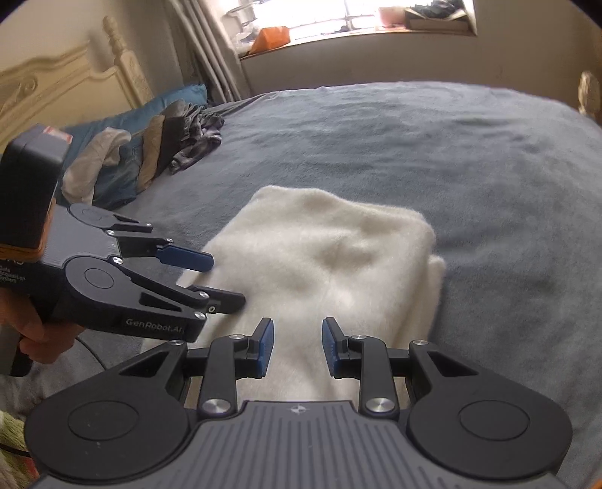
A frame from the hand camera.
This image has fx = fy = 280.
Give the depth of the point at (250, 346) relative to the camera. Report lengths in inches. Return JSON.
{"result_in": 4.0}
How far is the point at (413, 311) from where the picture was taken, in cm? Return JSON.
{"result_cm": 19.4}
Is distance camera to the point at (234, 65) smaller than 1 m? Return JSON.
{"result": false}
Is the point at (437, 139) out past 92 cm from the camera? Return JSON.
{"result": false}
